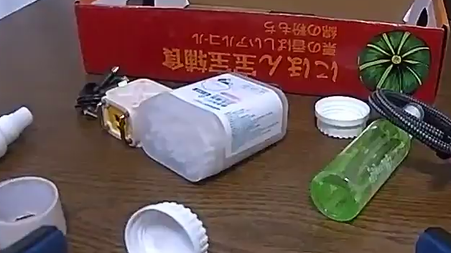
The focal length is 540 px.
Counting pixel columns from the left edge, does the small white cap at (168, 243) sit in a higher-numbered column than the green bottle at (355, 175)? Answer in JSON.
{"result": "no"}
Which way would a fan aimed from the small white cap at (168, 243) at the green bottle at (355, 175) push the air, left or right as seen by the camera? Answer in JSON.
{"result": "right"}
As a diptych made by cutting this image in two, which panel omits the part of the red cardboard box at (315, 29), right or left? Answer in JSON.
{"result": "left"}
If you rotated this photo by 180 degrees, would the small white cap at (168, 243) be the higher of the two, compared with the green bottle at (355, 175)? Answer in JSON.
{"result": "yes"}
